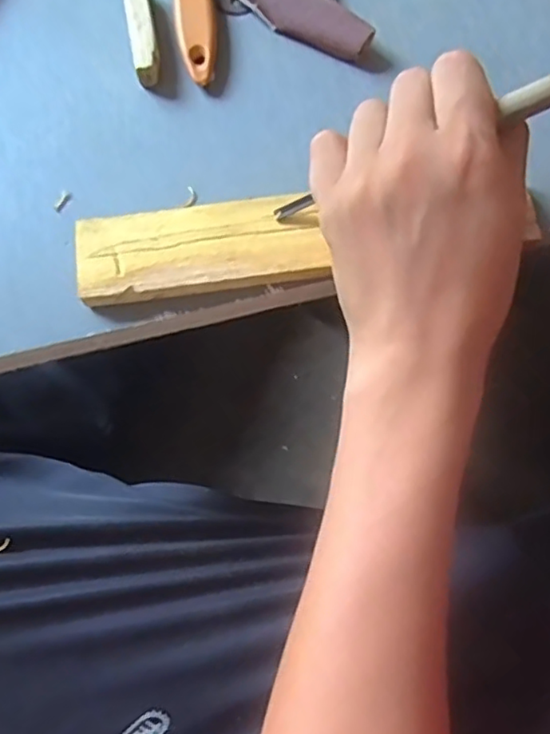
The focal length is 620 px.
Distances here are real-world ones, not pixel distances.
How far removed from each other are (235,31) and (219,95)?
0.144 ft

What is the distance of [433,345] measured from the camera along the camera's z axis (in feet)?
0.802

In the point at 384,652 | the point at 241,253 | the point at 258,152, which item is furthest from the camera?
the point at 258,152

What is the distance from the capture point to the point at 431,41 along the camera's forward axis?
0.343m

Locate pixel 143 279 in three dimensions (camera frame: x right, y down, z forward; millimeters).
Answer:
(-60, -40, 285)

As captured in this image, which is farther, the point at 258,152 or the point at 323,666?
the point at 258,152

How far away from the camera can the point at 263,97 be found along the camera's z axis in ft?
1.095

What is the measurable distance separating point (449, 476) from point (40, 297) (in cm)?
20.5

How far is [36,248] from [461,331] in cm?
20.8

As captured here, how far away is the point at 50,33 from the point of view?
35.5cm

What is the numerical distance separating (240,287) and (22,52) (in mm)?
199

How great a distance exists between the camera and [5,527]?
0.344 metres

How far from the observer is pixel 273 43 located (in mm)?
344

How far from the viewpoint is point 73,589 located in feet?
1.087

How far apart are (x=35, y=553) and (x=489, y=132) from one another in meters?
0.305

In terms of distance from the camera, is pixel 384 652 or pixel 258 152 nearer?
pixel 384 652

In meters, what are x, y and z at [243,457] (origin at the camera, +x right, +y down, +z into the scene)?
(-0.026, 0.076, 0.521)

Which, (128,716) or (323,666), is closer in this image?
(323,666)

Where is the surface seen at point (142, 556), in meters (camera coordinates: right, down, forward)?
(-0.072, 0.103, 0.339)

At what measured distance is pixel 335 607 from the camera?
0.236m

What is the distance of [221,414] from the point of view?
0.522 metres

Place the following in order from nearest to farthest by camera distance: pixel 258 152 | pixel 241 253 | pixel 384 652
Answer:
pixel 384 652 → pixel 241 253 → pixel 258 152

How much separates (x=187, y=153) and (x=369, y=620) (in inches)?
9.41
